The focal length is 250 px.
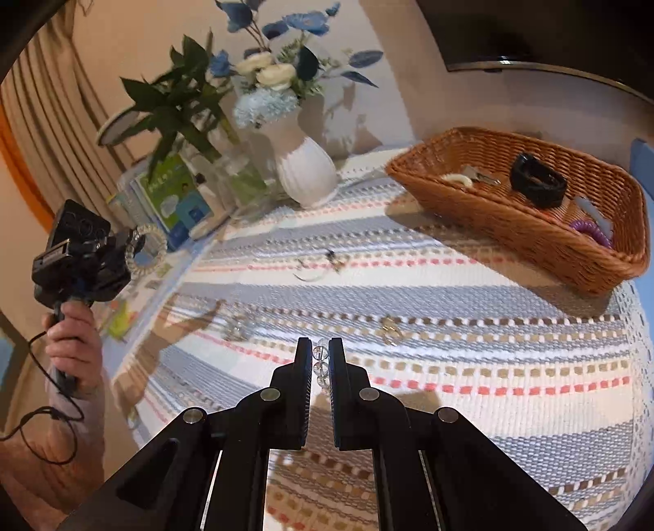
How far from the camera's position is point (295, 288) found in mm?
289

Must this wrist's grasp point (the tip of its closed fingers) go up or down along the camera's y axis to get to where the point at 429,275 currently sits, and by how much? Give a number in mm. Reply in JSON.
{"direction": "up", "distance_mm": 40}

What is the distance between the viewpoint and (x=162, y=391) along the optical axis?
0.26 meters

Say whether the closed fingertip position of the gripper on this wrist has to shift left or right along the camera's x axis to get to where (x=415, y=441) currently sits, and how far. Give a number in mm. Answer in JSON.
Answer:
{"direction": "right", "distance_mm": 25}

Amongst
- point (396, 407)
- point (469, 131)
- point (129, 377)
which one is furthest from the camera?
point (129, 377)

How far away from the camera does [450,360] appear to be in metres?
0.16

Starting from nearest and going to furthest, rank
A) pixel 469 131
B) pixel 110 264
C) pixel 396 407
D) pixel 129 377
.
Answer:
pixel 396 407 < pixel 110 264 < pixel 469 131 < pixel 129 377

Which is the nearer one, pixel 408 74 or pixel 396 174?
pixel 396 174

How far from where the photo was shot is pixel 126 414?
24.6 centimetres

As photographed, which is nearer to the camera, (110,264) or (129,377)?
(110,264)

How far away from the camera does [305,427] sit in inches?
2.78

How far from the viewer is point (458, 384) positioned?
14.1cm

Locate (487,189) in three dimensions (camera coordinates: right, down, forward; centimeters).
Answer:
(19.1, -10.4, 23.3)

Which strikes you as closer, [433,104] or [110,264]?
[110,264]

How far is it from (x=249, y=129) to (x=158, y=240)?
238mm

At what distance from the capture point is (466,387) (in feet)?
0.45

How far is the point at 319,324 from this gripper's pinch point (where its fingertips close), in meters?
0.11

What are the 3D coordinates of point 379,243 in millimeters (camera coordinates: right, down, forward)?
(66, -41, 282)

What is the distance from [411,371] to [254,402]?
127 millimetres

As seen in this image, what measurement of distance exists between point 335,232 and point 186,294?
286mm

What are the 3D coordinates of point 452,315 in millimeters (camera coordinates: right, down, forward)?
(103, 28, 179)

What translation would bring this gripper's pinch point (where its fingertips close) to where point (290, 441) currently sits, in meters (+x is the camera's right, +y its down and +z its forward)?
(-0.011, 0.014, -0.063)

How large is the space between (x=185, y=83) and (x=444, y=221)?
1.511 ft

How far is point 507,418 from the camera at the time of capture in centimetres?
10.7

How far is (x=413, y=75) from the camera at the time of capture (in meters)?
0.29

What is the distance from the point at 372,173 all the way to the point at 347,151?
0.10m

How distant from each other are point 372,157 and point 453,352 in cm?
36.7
